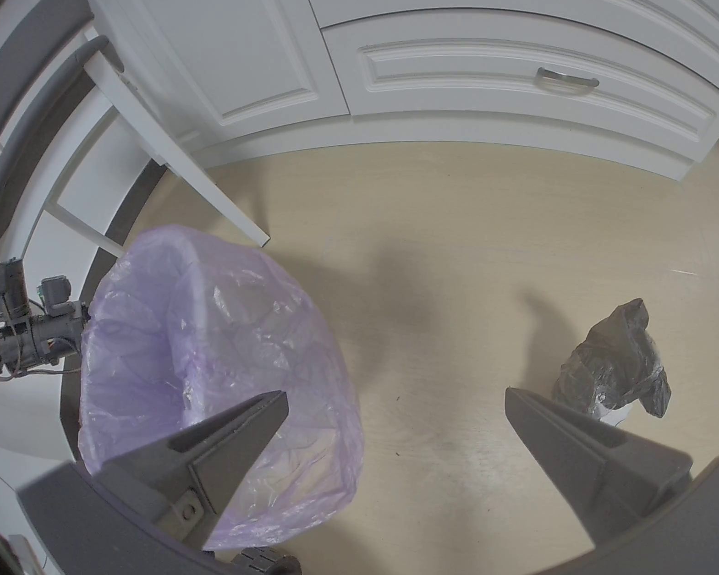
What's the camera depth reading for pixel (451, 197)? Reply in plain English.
Close to 378 millimeters.
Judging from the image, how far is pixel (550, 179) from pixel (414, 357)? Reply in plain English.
approx 405 millimeters
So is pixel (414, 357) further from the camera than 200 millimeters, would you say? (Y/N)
Y.
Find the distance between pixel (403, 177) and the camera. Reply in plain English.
About 424 millimeters.
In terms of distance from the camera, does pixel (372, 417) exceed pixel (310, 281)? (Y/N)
N.
